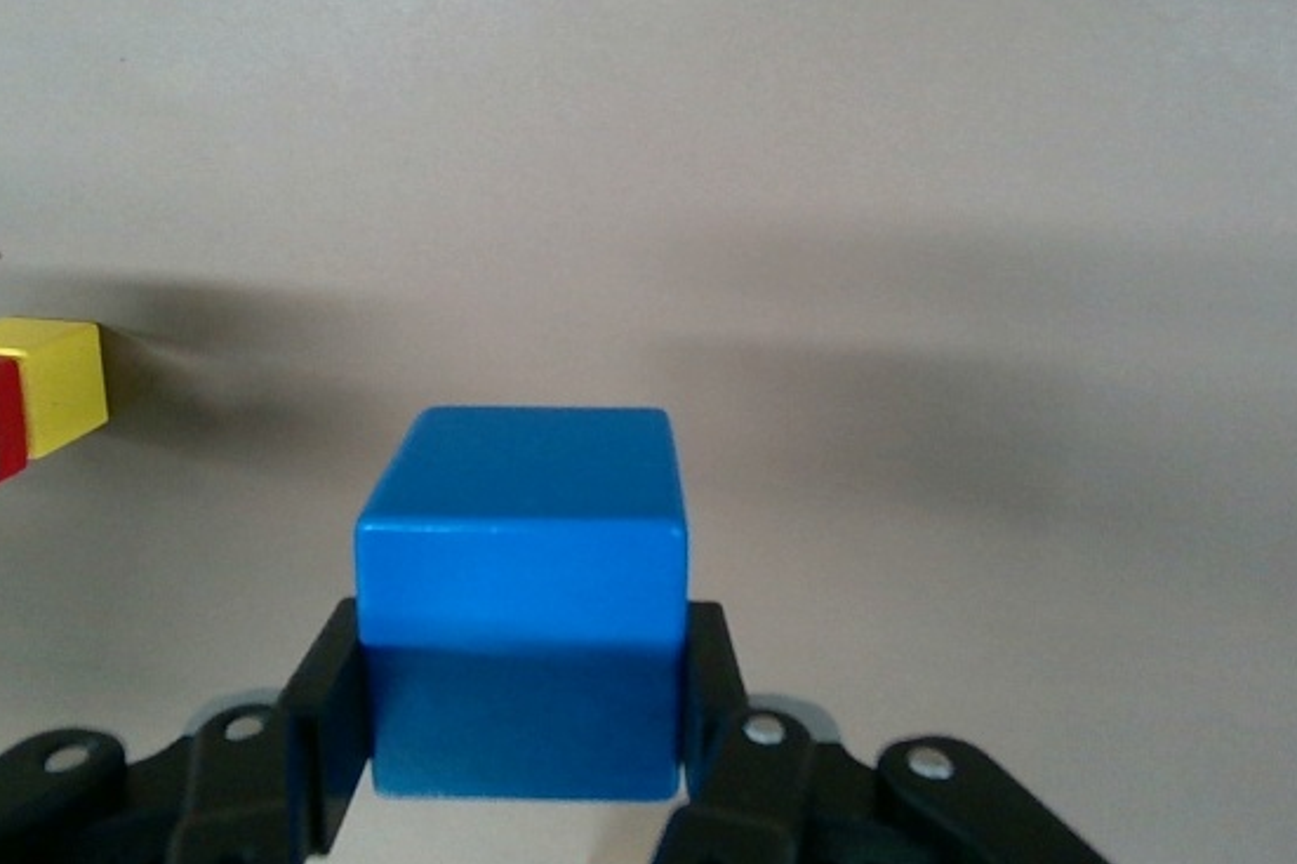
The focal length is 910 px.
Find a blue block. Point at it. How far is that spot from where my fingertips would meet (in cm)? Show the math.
Where the fingertips would meet: at (536, 653), depth ≈ 16.4 cm
Blue block: at (521, 530), depth ≈ 12.7 cm
Forward = object depth - fingertip depth = 12.7 - 16.4 = -3.7 cm
Right of the fingertips ≈ 0.0 cm
Down from the fingertips ≈ -3.1 cm
Straight-line distance = √(forward² + right² + down²) = √((-3.7)² + 0.0² + (-3.1)²) = 4.8 cm
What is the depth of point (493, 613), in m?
0.13
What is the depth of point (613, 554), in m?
0.13
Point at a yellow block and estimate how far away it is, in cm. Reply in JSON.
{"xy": [60, 359], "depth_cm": 39.9}
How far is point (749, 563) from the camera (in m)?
0.41
